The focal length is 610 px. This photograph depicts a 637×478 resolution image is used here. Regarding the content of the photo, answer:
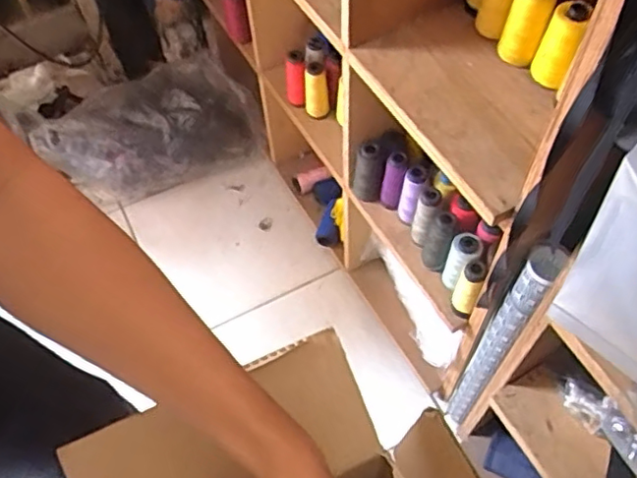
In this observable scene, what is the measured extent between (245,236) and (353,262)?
0.296 meters

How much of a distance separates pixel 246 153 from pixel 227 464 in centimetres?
107.8

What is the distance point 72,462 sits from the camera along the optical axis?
457 millimetres

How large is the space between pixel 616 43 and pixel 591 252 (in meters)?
0.187

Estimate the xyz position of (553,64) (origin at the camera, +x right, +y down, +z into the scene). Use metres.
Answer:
(0.288, -0.214, 0.719)

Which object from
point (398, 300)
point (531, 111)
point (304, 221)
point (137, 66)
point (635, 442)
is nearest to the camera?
point (635, 442)

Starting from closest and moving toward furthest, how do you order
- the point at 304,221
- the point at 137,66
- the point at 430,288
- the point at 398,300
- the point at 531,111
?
the point at 531,111, the point at 430,288, the point at 398,300, the point at 304,221, the point at 137,66

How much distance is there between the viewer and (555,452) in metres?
0.820

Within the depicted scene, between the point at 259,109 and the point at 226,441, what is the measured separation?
1.161 meters

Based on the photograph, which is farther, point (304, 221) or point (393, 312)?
point (304, 221)

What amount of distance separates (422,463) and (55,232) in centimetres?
29.9

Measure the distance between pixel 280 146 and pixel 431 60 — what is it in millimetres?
734

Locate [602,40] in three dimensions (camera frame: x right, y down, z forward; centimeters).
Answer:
(22.6, -15.8, 46.5)

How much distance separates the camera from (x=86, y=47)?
1.624 metres

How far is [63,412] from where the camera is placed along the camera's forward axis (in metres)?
0.693

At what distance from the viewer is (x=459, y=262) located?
88.4cm

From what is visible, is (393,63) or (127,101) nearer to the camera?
(393,63)

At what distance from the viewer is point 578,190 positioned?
58.6cm

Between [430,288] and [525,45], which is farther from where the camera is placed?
[430,288]

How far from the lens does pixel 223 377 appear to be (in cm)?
35.9

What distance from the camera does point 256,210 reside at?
1471 millimetres

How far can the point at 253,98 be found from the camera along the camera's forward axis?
144.1 cm

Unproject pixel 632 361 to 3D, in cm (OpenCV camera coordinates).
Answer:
(19.6, 7.7, 36.6)
